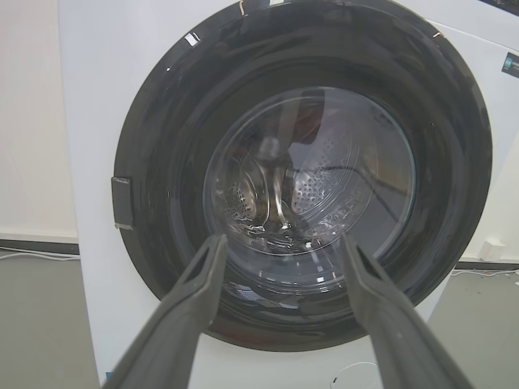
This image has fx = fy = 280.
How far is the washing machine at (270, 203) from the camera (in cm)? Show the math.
Real size: about 52.9 cm
Endpoints: (75, 203), (484, 203)
Apparent size = 484 - 75 = 409 px
Depth = focal length * real size / apparent size = 280 * 52.9 / 409 = 36.2 cm
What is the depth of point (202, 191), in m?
0.35
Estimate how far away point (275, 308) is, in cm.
42.0
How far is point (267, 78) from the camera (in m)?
0.30
